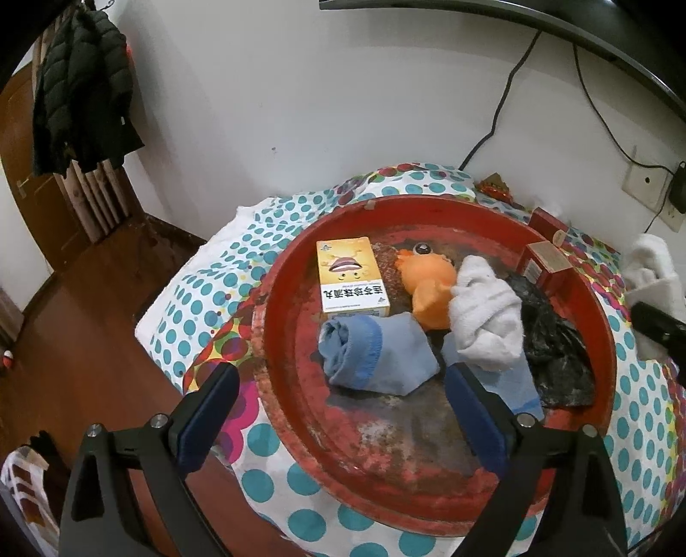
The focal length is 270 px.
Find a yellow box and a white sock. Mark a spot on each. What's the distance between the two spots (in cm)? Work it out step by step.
Yellow box: pixel (350, 274), depth ≈ 21.7 cm
White sock: pixel (484, 321), depth ≈ 13.8 cm
Gap across the image ≈ 8.3 cm
Depth gap = 21.7 − 13.8 = 7.9 cm
Distance = √(gap across the image² + depth gap²) = √(8.3² + 7.9²) = 11.5 cm
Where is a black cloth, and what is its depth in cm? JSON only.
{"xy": [553, 347], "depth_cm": 15.7}
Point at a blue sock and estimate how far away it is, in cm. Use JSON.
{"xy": [373, 360], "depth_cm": 15.5}
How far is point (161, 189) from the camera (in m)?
1.130
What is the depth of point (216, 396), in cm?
8.2
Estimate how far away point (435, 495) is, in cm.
12.5
